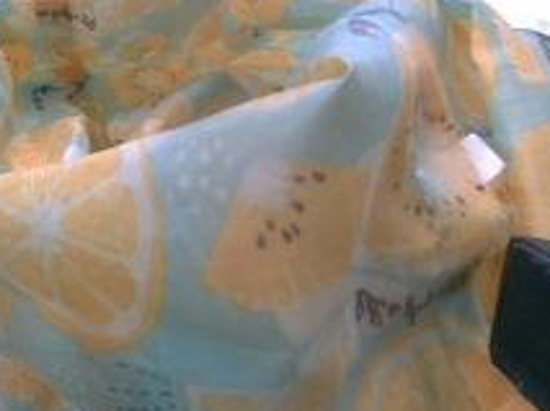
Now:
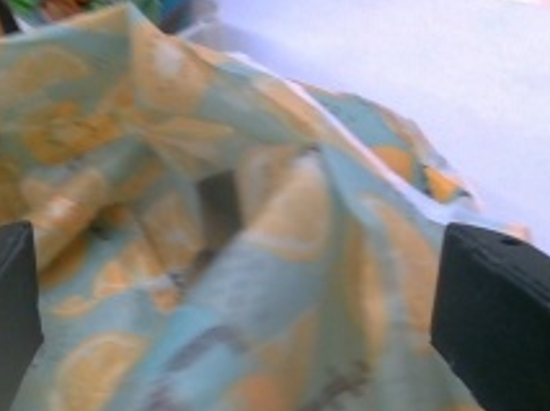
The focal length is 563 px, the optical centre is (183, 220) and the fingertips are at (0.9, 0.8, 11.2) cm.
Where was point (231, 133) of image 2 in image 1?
[308, 44]
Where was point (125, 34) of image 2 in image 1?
out of view
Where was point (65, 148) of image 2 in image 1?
[146, 93]
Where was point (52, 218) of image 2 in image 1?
[147, 133]
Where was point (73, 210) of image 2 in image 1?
[163, 126]
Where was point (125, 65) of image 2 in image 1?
out of view
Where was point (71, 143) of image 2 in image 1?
[151, 88]
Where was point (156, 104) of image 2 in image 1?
[244, 19]
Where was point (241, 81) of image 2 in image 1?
out of view
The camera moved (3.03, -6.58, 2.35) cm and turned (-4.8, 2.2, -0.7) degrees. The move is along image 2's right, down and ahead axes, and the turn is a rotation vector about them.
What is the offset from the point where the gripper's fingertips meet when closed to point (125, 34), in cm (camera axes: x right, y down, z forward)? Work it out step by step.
In image 1: out of view, so can't triangulate
Depth ≈ 23.5 cm
Right of the camera = (x − centre x) × depth ÷ focal length = (125 − 183) × 23.5 ÷ 563 = -2.4 cm
Down from the camera = (y − centre y) × depth ÷ focal length = (34 − 220) × 23.5 ÷ 563 = -7.8 cm
Offset = (right, down, depth) − fingertips = (-2.4, -7.8, 23.5) − (0.9, 0.8, 11.2) = (-3.3, -8.6, 12.3) cm
If I closed now, would that point be between the fingertips? no
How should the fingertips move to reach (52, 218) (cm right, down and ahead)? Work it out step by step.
In image 1: (147, 133)
Lens distortion: small
Without the rotation = (147, 133) rotated by (4.8, -2.2, 0.7) degrees = (126, 83)
Disparity in y = 83 − 218 = -135 px
Pixels from centre = 83 − 220 = -137 px
Depth = (focal length × move down − pixels from centre × move ahead) ÷ disparity = (563 × (-6.58) − (-137) × 2.35) ÷ (-135) = (-3704.54 − (-321.95)) ÷ (-135) = -3382.59 ÷ (-135) = 25.1 cm
Right of the camera = (x − centre x) × depth ÷ focal length = (52 − 183) × 25.1 ÷ 563 = -5.8 cm
Down from the camera = (y − centre y) × depth ÷ focal length = (218 − 220) × 25.1 ÷ 563 = -0.1 cm
Offset = (right, down, depth) − fingertips = (-5.8, -0.1, 25.1) − (0.9, 0.8, 11.2) = (-6.7, -0.9, 13.9) cm
If I closed now, would that point be between the fingertips? no
